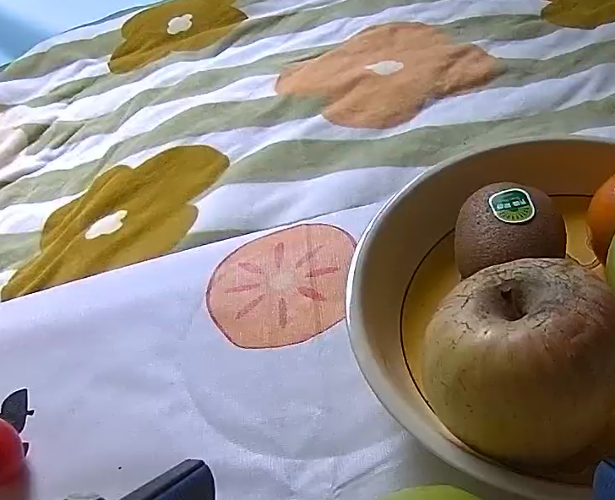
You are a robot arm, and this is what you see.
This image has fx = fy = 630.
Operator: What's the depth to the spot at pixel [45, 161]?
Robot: 0.886 meters, roughly.
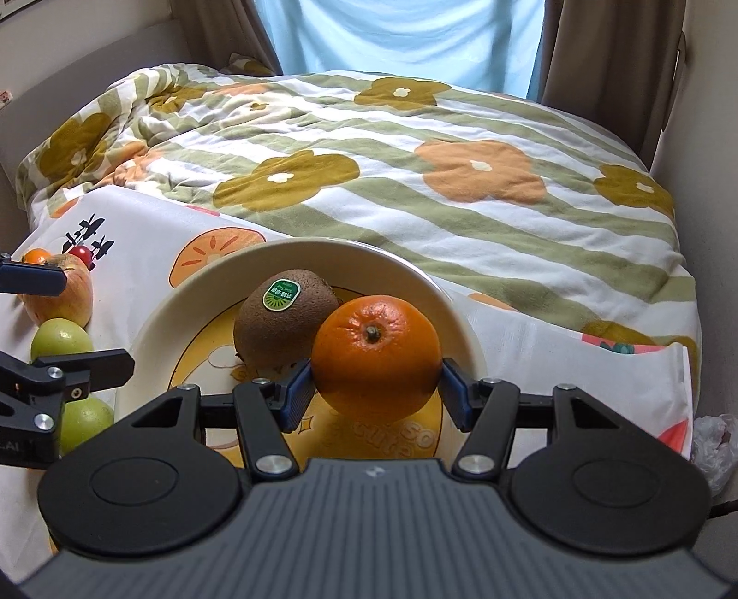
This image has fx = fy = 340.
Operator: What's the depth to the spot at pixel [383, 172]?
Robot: 0.646 meters, roughly.
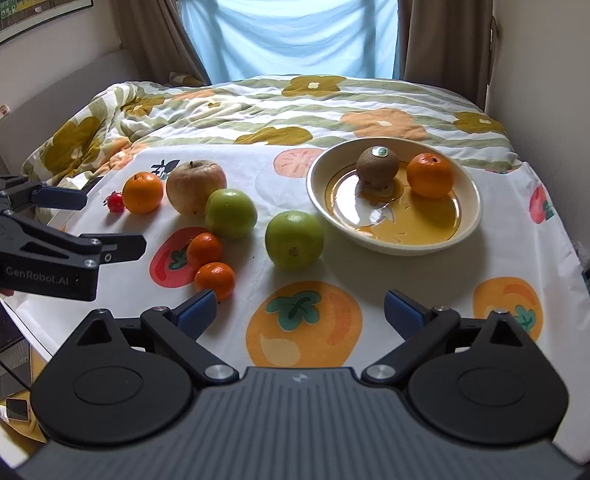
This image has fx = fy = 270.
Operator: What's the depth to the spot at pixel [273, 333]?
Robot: 0.210 meters, roughly.
